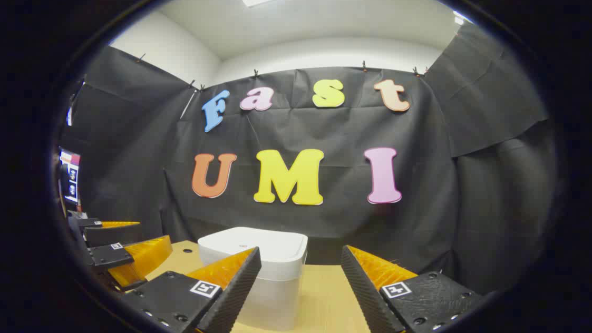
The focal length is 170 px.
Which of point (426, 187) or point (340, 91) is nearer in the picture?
point (426, 187)

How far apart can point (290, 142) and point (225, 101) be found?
2.219 ft

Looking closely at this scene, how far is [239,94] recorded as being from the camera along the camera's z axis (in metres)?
1.078

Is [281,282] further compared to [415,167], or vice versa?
[415,167]

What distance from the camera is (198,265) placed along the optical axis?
53.4cm

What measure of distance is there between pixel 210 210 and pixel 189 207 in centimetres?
17.3

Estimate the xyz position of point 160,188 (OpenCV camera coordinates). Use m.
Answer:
(-0.944, 0.152, 0.869)

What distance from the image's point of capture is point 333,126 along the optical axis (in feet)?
2.790

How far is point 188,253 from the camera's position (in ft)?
2.089

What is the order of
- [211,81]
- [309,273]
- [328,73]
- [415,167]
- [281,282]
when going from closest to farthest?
[281,282] < [309,273] < [415,167] < [328,73] < [211,81]

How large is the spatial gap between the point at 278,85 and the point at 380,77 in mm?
697

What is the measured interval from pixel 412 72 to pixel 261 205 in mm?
1409

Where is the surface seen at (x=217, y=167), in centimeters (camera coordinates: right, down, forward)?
(-46.7, 0.0, 92.3)

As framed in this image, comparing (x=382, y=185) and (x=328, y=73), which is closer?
(x=382, y=185)

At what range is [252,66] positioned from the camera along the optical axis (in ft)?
5.214

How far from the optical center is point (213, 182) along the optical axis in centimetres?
89.8

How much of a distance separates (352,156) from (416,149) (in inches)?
13.43

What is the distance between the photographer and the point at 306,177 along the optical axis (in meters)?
0.797

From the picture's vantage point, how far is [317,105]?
0.906 m

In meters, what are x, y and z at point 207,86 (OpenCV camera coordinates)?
(-0.871, -0.897, 1.299)

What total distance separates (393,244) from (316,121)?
2.683 feet

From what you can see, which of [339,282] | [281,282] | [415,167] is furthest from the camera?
[415,167]

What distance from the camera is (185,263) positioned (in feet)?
1.698
